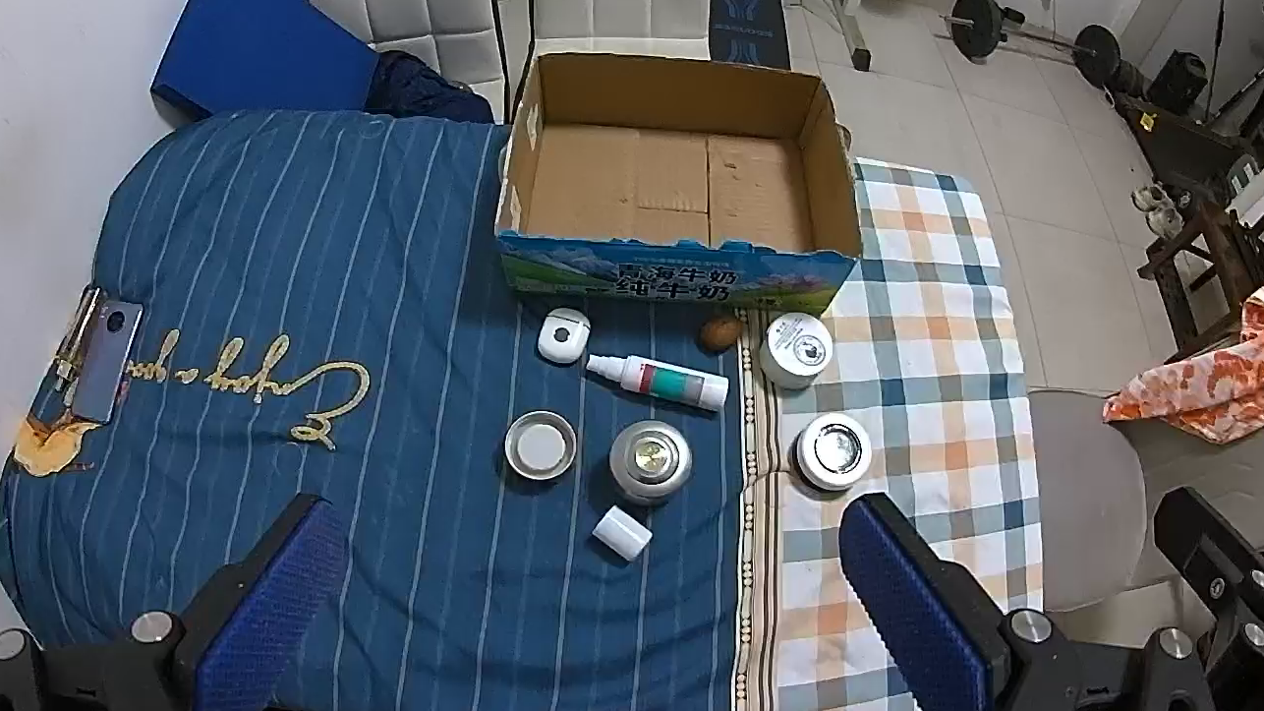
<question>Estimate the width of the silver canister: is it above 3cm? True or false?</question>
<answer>true</answer>
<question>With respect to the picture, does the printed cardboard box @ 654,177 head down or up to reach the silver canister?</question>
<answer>down</answer>
